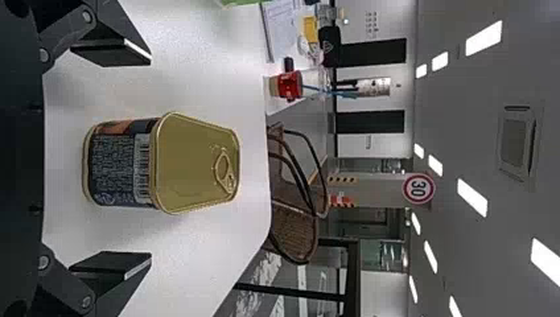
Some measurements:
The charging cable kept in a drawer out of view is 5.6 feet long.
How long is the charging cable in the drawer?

5.6 feet

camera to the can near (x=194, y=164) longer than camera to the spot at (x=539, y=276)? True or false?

False

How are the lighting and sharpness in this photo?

The room is brightly lit by ceiling lights, but the image is somewhat soft and low in detail.

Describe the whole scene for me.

The picture is turned on its side and shows a tin with a gold pull-ring lid on a white table, between the two black jaws of a gripper. Behind it are a woven chair, some items at the table's far edge, and a large indoor space with a round sign reading 30. Bright rectangular lights run along the ceiling.

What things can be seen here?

A tin with a gold lid, black gripper jaws, a white table, a woven chair, a red item, a round sign and ceiling lights.

